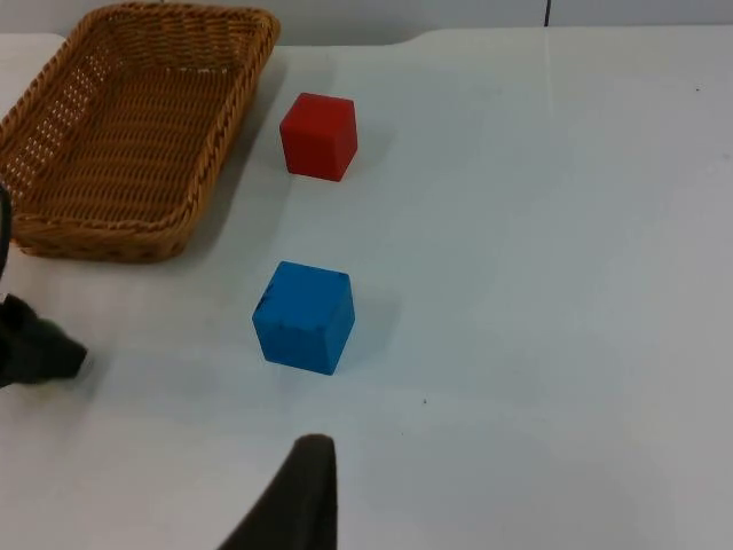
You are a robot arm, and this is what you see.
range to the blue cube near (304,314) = 0.429 metres
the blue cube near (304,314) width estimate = 0.066 metres
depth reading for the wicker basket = 0.619 metres
